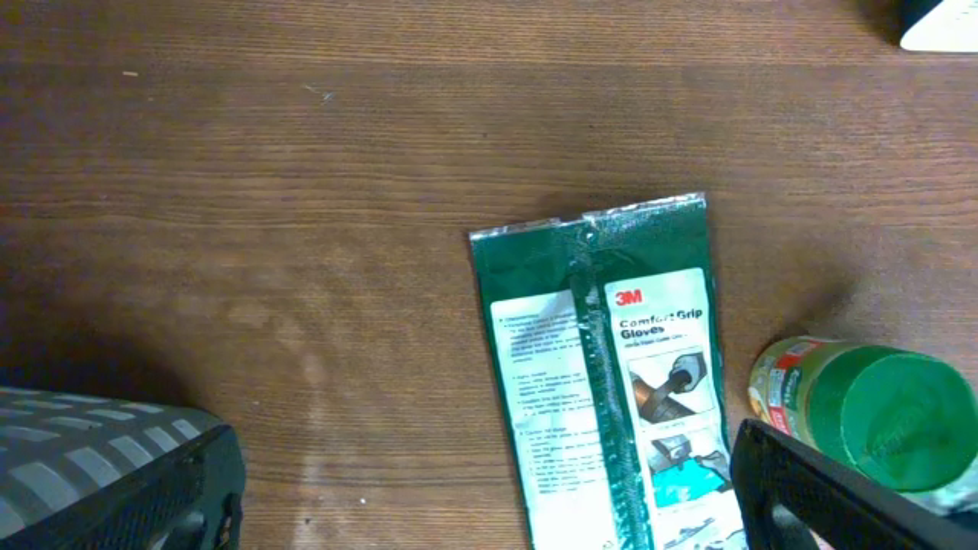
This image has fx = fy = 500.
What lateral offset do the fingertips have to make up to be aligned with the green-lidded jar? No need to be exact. right 18 cm
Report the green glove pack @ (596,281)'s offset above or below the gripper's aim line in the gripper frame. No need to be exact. down 6 cm
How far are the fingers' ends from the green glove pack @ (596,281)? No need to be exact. around 22 cm
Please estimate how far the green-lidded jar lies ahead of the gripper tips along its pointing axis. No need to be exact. around 11 cm
